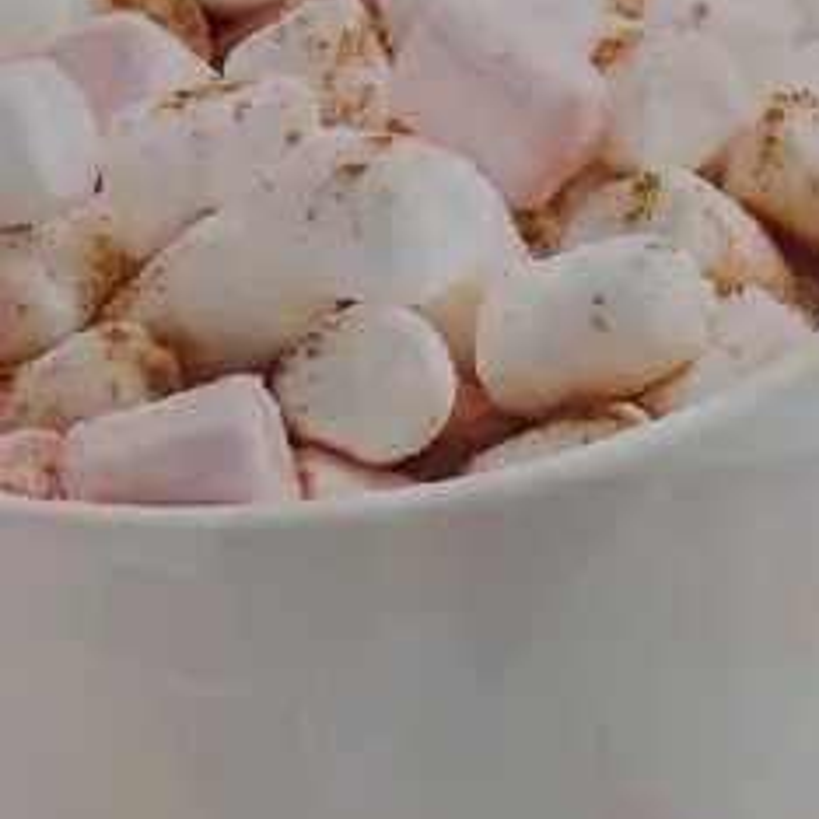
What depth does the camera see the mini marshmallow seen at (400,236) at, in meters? 0.414m
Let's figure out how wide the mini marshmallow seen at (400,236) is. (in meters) 0.011m
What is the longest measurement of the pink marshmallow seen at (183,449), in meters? 0.014m
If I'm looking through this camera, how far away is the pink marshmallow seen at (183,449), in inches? 15.9in
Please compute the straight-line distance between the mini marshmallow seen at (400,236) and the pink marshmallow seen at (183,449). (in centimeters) 2.1cm
